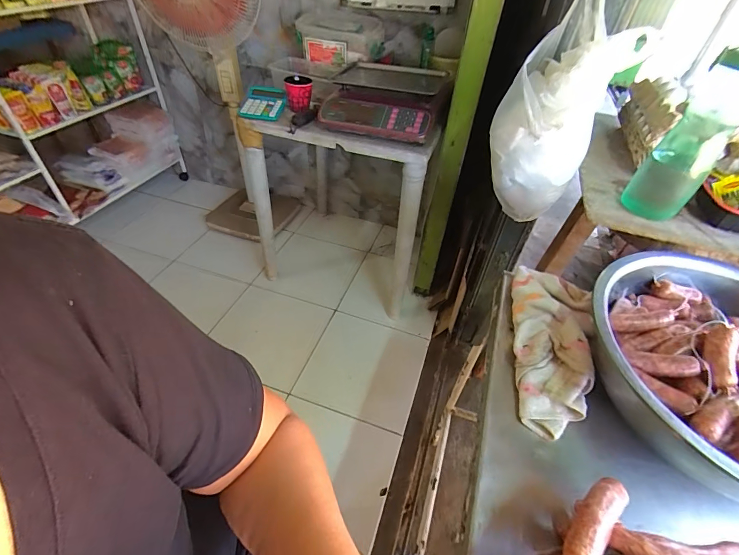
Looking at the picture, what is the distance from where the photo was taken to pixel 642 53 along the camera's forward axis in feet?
2.063

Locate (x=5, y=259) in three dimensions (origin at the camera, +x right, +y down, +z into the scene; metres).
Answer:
(-0.148, -0.008, 0.147)

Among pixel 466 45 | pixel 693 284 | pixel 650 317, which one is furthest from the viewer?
pixel 466 45

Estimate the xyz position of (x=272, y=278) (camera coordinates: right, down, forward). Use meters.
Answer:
(-0.398, 0.003, 1.483)

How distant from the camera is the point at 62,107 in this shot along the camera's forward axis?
4.472 ft

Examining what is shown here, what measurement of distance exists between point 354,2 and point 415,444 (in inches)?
57.49

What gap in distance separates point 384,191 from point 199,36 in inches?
35.16

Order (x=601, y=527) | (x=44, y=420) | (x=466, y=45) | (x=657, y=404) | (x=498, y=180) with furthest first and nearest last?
(x=466, y=45) → (x=498, y=180) → (x=657, y=404) → (x=601, y=527) → (x=44, y=420)

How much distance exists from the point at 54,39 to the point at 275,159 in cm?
113.3

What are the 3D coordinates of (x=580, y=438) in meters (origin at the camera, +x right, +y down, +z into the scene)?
(0.292, 0.222, 0.498)

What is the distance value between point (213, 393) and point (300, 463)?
0.104m

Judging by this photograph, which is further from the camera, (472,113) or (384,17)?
(384,17)

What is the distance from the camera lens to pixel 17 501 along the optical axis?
0.473 feet

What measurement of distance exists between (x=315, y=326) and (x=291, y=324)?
0.309 ft

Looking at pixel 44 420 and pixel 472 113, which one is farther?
pixel 472 113

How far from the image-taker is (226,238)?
1715 millimetres

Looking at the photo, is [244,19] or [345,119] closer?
[345,119]

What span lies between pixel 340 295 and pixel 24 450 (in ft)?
4.372

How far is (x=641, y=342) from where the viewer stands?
49.9 cm

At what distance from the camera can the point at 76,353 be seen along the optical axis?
0.513 ft

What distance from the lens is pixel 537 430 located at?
48.4 centimetres

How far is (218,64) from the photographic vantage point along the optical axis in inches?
51.21

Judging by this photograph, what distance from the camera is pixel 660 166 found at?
57.6cm
